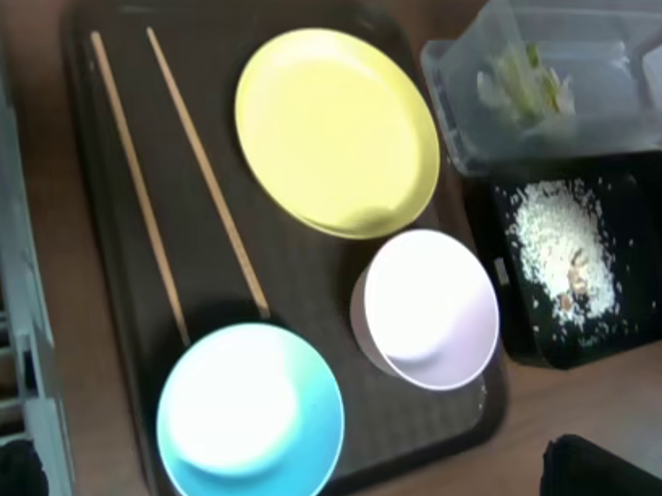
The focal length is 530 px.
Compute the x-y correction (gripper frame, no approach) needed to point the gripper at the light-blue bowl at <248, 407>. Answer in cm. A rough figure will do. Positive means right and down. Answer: (-3, 17)
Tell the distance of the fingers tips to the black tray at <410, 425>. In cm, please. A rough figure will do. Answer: 34
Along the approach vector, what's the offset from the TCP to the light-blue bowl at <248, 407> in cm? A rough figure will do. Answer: 22
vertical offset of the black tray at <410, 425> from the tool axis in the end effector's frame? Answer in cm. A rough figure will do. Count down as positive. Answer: 21
